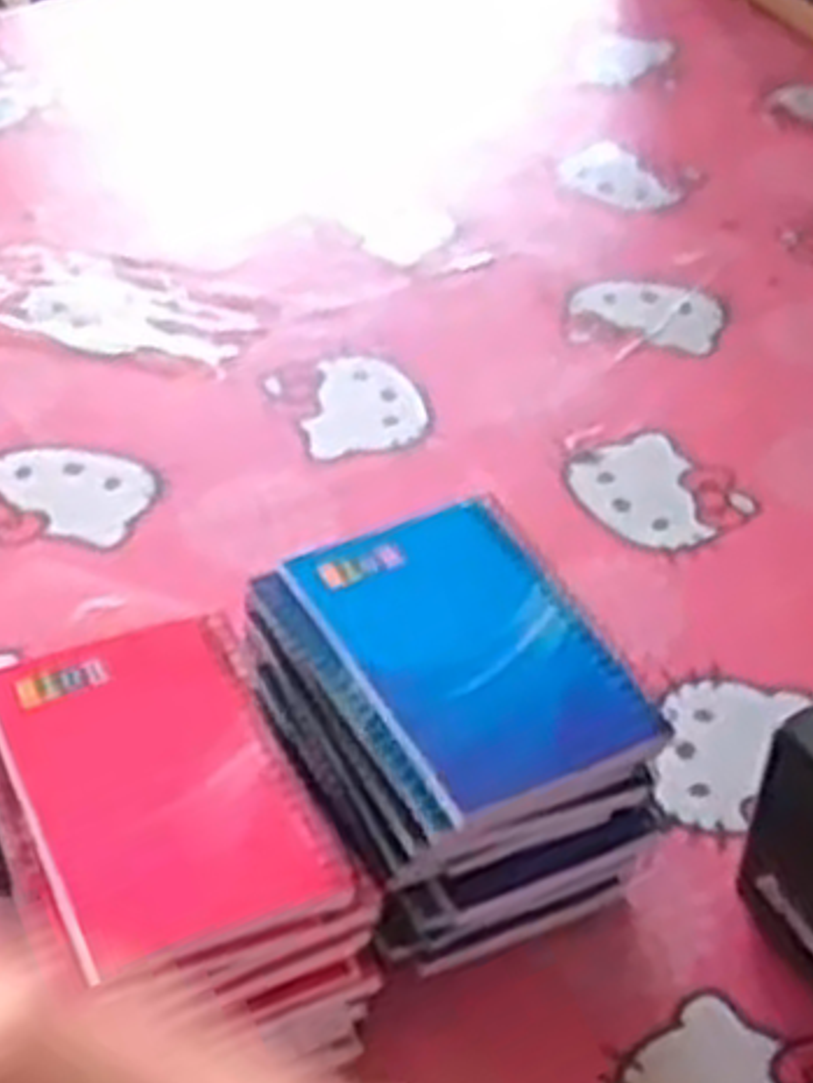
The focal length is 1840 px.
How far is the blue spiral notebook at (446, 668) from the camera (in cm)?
62.0
